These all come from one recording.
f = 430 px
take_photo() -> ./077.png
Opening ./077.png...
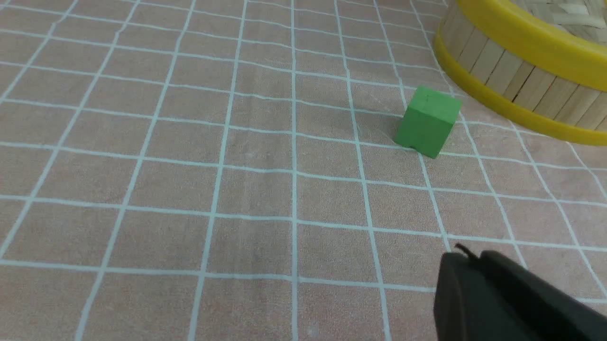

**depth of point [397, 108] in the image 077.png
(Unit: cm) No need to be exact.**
approx. 36 centimetres

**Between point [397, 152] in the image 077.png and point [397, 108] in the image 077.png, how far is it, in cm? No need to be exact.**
approx. 6 centimetres

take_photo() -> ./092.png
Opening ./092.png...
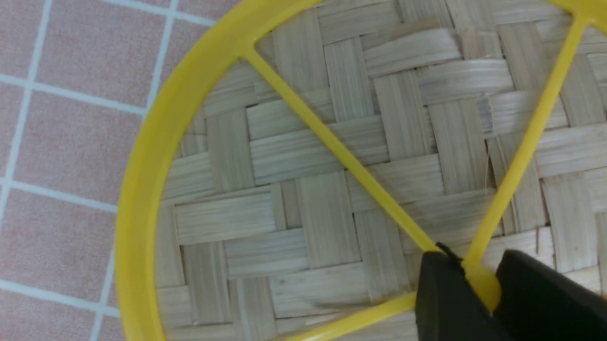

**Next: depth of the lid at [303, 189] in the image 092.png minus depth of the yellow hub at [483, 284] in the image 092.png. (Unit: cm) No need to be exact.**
approx. 3 centimetres

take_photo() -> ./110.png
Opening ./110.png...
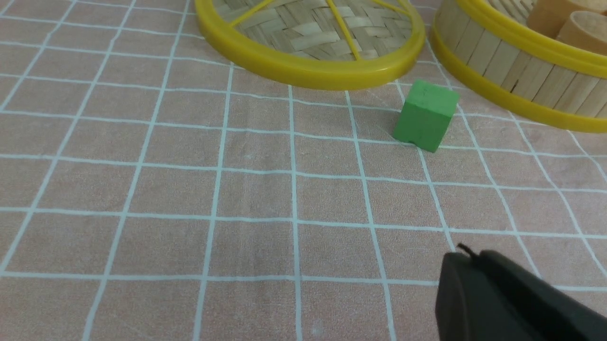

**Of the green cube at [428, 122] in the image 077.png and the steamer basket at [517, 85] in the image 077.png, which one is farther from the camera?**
the steamer basket

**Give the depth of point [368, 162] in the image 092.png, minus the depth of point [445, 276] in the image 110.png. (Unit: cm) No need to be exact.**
3 centimetres

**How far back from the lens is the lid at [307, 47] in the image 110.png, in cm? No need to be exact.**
approx. 36 centimetres

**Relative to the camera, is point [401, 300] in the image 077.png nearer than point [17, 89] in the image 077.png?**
yes

